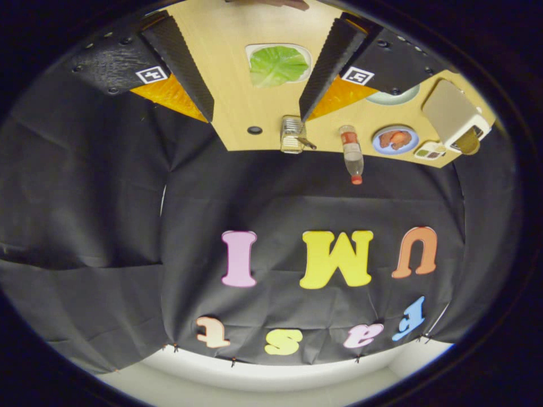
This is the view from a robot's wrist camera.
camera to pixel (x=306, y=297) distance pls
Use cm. 76.5
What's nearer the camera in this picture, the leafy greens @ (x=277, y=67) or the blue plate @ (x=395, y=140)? leafy greens
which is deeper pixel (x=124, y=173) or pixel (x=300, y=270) pixel (x=300, y=270)
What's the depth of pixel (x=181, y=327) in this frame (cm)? 72.7
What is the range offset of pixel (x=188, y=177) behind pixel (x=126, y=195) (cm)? 27.0
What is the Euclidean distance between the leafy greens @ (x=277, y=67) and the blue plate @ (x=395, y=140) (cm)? 52.5
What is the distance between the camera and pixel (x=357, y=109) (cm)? 44.9
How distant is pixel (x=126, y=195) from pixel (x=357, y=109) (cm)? 93.6
